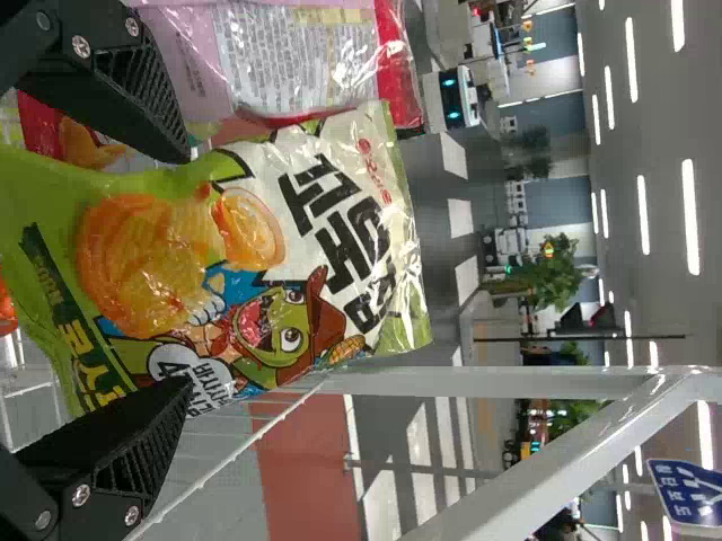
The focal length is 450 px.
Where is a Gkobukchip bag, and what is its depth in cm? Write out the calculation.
Location: (288, 215)
Edges: (198, 159), (225, 403)
Apparent span = √((225 - 198)² + (403 - 159)²) = 245 px
True span ≈ 13.0 cm
Distance from the camera = focal length × true span / apparent span = 450 × 13.0 / 245 = 23.9 cm
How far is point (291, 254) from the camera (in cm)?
23.9
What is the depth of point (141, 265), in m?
0.205
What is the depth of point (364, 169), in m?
0.273
